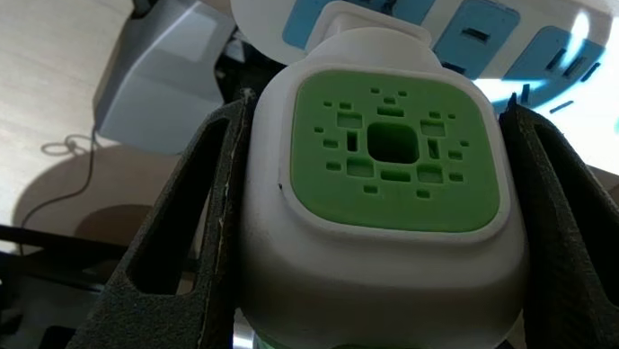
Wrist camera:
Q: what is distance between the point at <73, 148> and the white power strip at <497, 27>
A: 131.7 cm
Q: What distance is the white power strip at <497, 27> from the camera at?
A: 18.1 cm
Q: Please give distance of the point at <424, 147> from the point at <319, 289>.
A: 2.8 cm
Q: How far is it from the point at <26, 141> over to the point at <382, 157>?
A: 140.4 cm
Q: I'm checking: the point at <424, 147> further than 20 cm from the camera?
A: no
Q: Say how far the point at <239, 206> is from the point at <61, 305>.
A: 30.4 cm
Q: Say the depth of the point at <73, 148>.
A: 135.2 cm
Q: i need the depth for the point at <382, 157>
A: 9.9 cm
